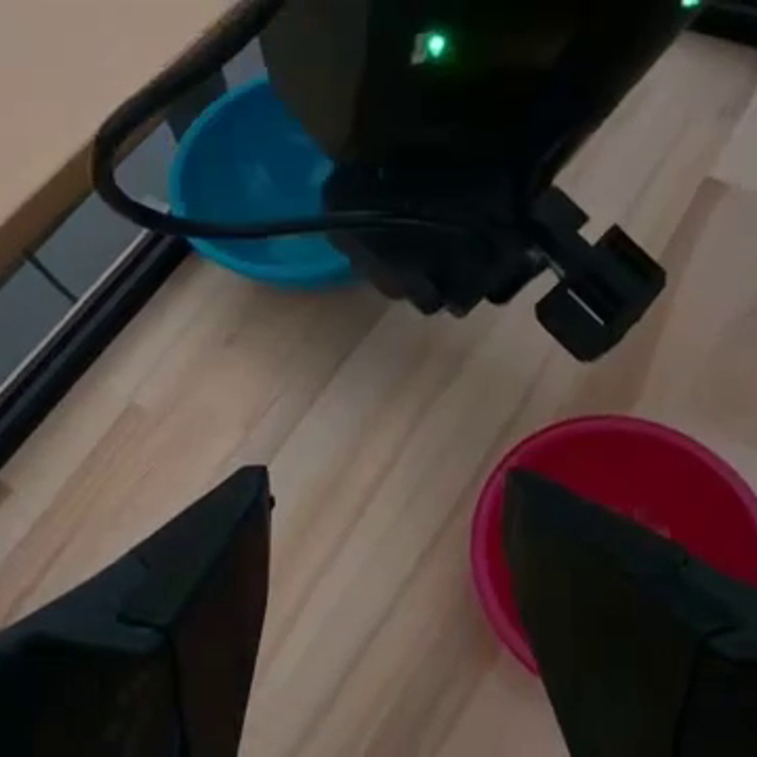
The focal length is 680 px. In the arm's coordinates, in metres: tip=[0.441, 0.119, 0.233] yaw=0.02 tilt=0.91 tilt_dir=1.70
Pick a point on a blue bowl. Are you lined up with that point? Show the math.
Blue bowl: pixel (253, 167)
Going straight down, the gripper lands at: (432, 696)
Error right in the picture ≈ -0.084 m
Error up in the picture ≈ 0.277 m
Picture right, in the arm's axes = (cos(yaw), sin(yaw)) = (cos(0.02), sin(0.02)) = (1.000, 0.020)
Picture up, in the arm's axes = (-sin(yaw), cos(yaw)) = (-0.020, 1.000)
Move = error right · picture right + error up · picture up = -0.084 · (1.000, 0.020) + 0.277 · (-0.020, 1.000) = (-0.090, 0.275) m
New position = tip + move = (0.441, 0.119) + (-0.090, 0.275) = (0.351, 0.394) m
Distance to move = √((-0.090)² + 0.275²) = 0.289 m
Lined up (within 0.02 m)? 0.289 ≥ 0.02, so no
